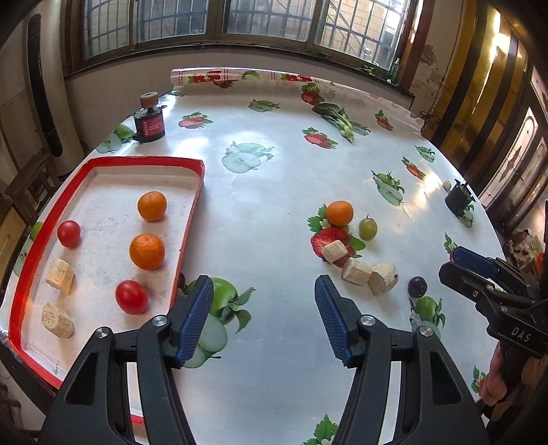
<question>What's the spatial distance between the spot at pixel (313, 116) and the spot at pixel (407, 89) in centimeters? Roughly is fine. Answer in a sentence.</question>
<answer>A string stretched from the spot at pixel (313, 116) to the spot at pixel (407, 89) would measure 114 cm.</answer>
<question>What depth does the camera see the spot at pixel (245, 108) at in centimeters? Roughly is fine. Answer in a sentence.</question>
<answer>The photo places the spot at pixel (245, 108) at a depth of 46 cm.</answer>
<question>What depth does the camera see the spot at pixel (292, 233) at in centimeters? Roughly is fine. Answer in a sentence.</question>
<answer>The distance from the camera to the spot at pixel (292, 233) comes out to 24 cm.</answer>
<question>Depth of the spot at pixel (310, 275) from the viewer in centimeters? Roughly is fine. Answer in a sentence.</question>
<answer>The spot at pixel (310, 275) sits 21 cm from the camera.</answer>
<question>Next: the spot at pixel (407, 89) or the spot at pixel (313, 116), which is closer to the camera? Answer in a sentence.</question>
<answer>Checking the spot at pixel (407, 89) against the spot at pixel (313, 116), the one with less depth is the spot at pixel (313, 116).</answer>
